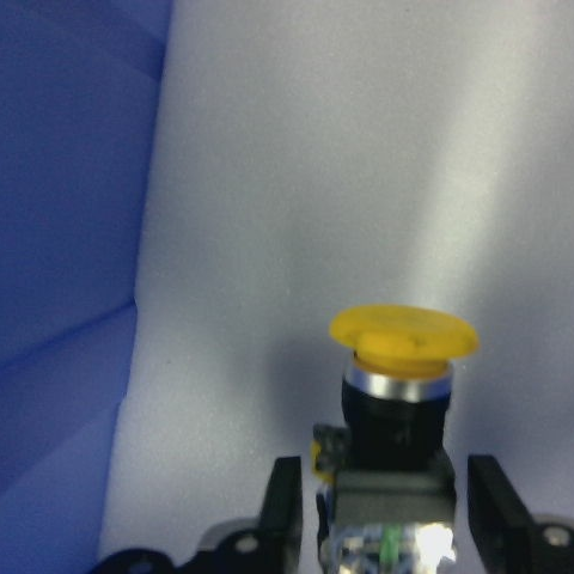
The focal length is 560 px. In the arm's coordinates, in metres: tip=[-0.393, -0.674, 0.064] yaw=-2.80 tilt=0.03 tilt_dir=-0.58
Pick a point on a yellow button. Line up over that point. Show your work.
Yellow button: at (395, 340)
Spot straight below the gripper: (384, 487)
Offset right in the image ≈ 0.003 m
Offset up in the image ≈ 0.045 m
Image right, in the arm's axes = (cos(yaw), sin(yaw)) = (cos(-2.80), sin(-2.80)) = (-0.942, -0.335)
Image up, in the arm's axes = (-sin(yaw), cos(yaw)) = (0.335, -0.942)
Move = offset right × image right + offset up × image up = 0.003 × (-0.942, -0.335) + 0.045 × (0.335, -0.942) = (0.012, -0.043) m
New position = tip + move = (-0.393, -0.674) + (0.012, -0.043) = (-0.381, -0.717) m
Distance to move = √(0.012² + (-0.043)²) = 0.045 m
Lined up before the move (within 0.02 m)? 0.045 ≥ 0.02, so no
